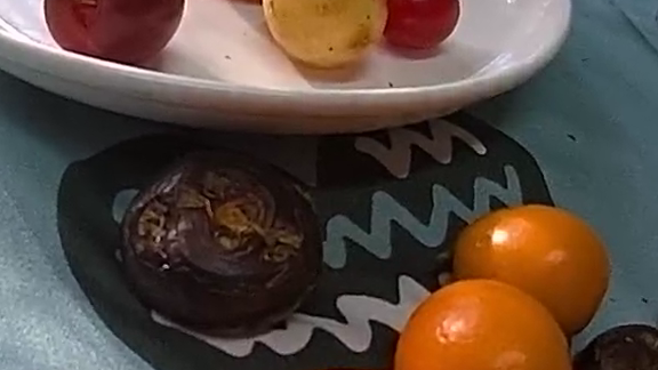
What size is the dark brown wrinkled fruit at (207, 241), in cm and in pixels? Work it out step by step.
Real size ≈ 4.4 cm
Opposite edges: (122, 232), (320, 254)
Size in pixels = √((320 - 122)² + (254 - 232)²) = 199 px
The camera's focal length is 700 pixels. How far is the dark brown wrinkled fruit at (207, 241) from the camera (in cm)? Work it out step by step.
Depth = focal length · real size / size in pixels = 700 · 4.4 / 199 = 15.5 cm
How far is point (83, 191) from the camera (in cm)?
16.7
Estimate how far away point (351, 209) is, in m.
0.194
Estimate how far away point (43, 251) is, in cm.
15.7
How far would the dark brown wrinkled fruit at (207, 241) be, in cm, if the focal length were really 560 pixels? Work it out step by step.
Depth = focal length · real size / size in pixels = 560 · 4.4 / 199 = 12.4 cm
